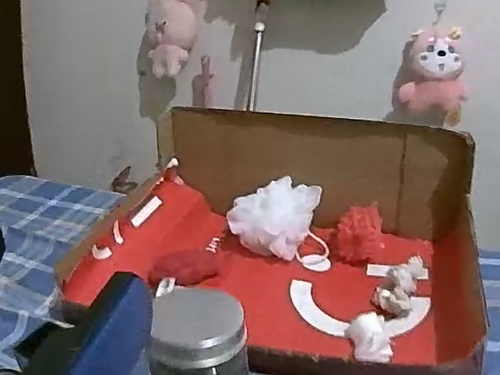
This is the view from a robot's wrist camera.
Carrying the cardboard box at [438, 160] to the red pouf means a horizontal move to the left in the frame.
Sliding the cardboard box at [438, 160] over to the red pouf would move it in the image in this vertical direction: down.
